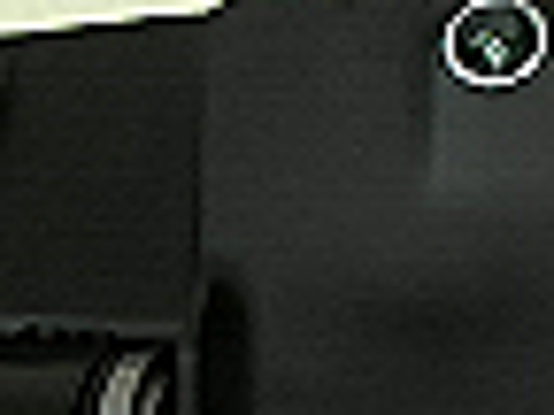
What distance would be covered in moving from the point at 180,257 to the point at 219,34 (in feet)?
0.491

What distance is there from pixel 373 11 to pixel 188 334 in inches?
9.01

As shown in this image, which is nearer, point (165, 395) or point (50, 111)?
point (165, 395)

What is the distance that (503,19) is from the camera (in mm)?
426

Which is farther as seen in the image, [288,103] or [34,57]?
[34,57]

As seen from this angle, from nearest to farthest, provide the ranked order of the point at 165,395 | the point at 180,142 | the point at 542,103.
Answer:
the point at 165,395 < the point at 542,103 < the point at 180,142

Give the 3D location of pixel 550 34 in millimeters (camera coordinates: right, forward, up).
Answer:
(153, 428, 99)

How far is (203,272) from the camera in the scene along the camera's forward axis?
42.3cm

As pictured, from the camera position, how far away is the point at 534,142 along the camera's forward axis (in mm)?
421

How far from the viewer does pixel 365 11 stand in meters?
0.447

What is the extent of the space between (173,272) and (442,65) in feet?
0.686

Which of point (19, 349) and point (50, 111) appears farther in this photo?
point (50, 111)

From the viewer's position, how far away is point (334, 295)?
41.8 centimetres

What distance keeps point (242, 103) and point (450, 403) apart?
214 mm

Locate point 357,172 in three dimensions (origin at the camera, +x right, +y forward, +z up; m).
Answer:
(0.047, 0.430, 0.021)

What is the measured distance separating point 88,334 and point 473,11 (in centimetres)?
31.1

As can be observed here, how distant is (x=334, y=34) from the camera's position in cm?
44.8

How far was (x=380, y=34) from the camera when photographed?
0.443m

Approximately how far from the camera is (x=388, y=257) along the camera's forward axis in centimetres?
42.0

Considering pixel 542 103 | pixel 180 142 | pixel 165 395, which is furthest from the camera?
pixel 180 142

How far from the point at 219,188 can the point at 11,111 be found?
204 mm

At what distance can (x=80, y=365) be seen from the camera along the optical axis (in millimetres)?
363

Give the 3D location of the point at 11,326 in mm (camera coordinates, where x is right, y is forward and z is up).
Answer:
(-187, 469, -85)
